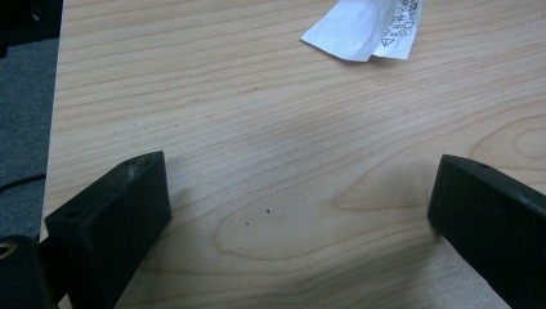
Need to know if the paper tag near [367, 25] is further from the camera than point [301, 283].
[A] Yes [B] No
[A]
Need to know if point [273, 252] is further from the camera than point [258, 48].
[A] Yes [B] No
[B]
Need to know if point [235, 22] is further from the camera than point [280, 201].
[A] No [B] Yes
[B]
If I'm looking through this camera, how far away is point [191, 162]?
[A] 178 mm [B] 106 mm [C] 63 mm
[B]
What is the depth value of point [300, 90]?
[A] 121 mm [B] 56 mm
[A]
